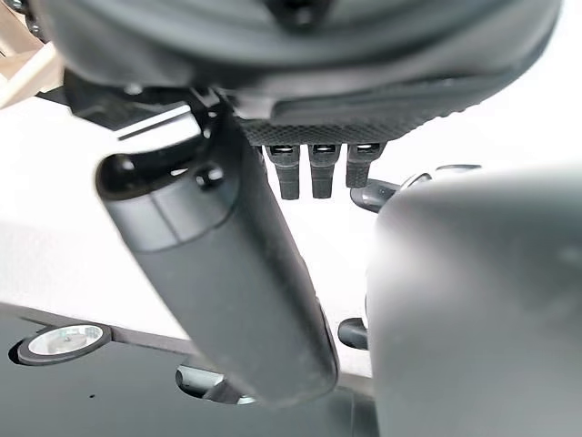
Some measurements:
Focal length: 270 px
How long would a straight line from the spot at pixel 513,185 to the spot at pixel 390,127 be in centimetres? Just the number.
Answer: 3.7
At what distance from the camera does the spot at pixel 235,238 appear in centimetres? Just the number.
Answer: 6.4
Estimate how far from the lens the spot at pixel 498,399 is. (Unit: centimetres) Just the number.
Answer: 6.7
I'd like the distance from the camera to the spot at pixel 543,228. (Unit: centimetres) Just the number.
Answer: 8.4
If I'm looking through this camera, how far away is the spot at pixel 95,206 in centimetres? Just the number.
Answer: 69.9
